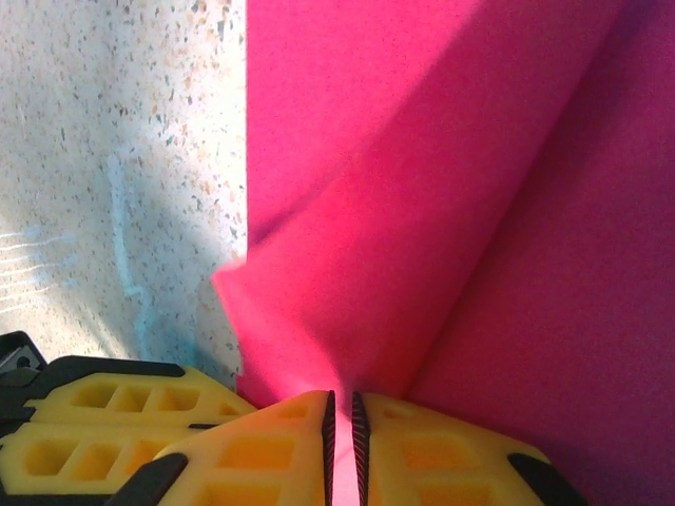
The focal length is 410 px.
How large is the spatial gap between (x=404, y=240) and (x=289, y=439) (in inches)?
1.49

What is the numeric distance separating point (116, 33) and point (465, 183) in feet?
0.421

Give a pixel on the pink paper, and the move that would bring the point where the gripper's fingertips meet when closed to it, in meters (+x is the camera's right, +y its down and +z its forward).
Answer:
[443, 211], offset (0.015, -0.042, -0.029)

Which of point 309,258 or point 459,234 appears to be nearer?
point 459,234

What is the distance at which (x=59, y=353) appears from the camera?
27.5 centimetres

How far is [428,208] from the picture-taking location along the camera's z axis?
0.065 metres

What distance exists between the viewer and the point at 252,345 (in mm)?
109

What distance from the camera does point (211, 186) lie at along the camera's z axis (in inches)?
4.52

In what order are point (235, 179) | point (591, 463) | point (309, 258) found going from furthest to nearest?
point (235, 179), point (309, 258), point (591, 463)

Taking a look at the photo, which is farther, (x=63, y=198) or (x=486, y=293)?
(x=63, y=198)

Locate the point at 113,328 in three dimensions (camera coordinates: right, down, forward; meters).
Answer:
(-0.106, 0.034, 0.193)

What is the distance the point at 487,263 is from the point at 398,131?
0.025 meters

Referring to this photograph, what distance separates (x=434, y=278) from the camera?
6.8cm

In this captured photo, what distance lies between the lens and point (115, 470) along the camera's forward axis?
0.308 feet

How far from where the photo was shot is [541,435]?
0.063 metres

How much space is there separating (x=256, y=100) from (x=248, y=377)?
7.7cm

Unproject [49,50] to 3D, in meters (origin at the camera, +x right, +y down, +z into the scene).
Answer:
(-0.120, -0.086, 0.169)

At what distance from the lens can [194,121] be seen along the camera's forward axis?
0.113 m
